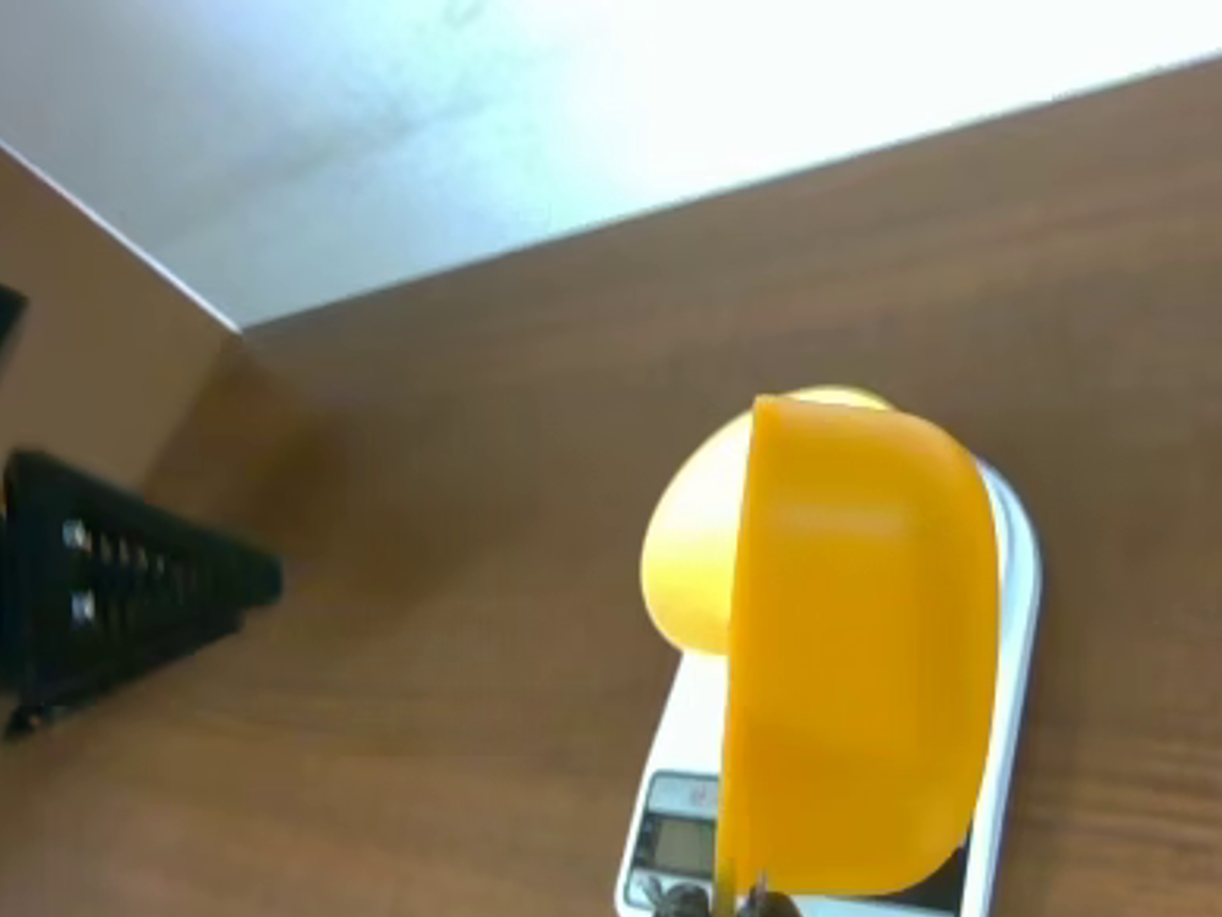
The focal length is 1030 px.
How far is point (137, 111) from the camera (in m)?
0.800
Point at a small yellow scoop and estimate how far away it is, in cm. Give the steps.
Pixel: (864, 600)
Edge pixels: (849, 893), (874, 412)
Span in the image = sqrt((874 - 849)^2 + (893 - 412)^2) = 482 px
Real span ≈ 4.9 cm
Depth = focal length * real span / span in the image = 1030 * 4.9 / 482 = 10.5 cm
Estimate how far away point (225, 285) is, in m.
0.977
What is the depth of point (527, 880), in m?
0.462
